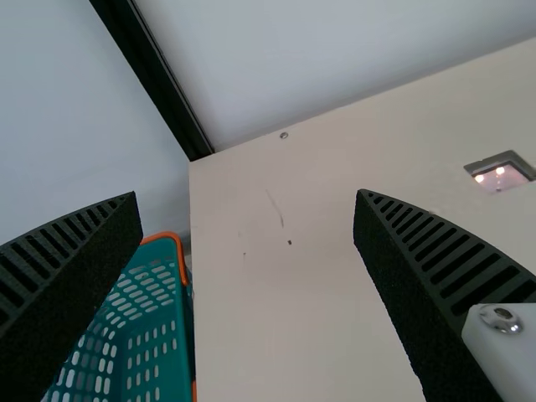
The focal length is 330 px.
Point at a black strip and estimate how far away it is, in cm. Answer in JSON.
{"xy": [121, 17], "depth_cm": 39.7}
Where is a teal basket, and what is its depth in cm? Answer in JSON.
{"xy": [129, 358], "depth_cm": 60.7}
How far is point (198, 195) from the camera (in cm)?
49.7
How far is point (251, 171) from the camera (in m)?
0.497
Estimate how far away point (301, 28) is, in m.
0.477
